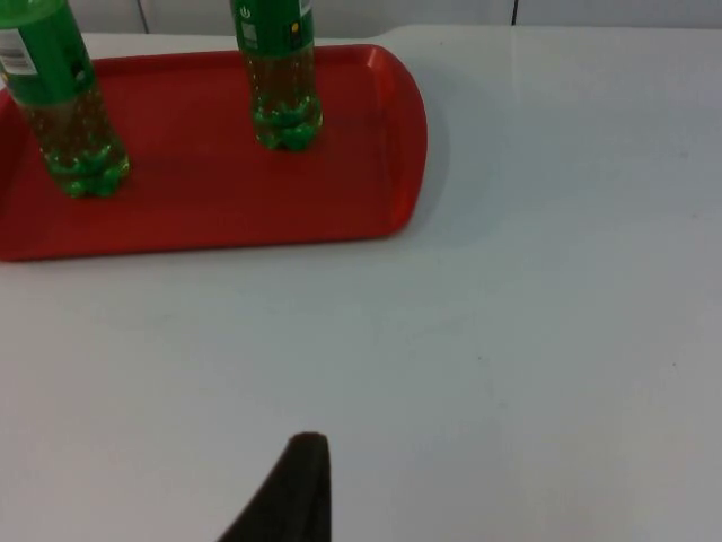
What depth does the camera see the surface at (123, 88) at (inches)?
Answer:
26.0
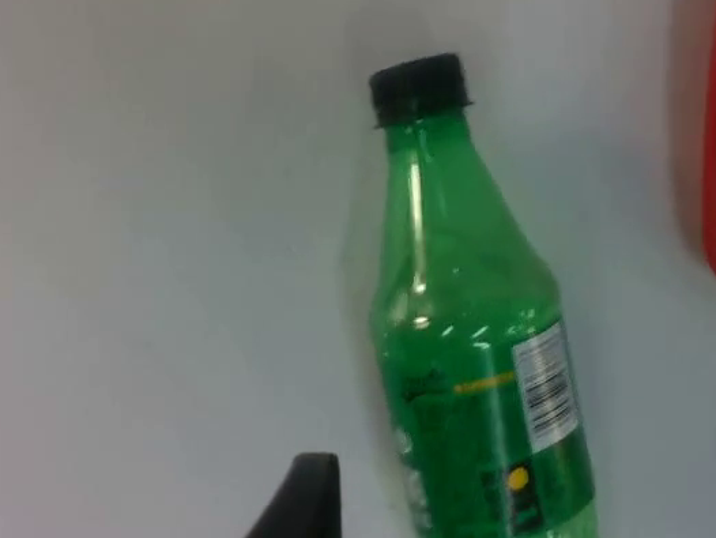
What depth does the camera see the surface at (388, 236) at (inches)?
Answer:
10.3
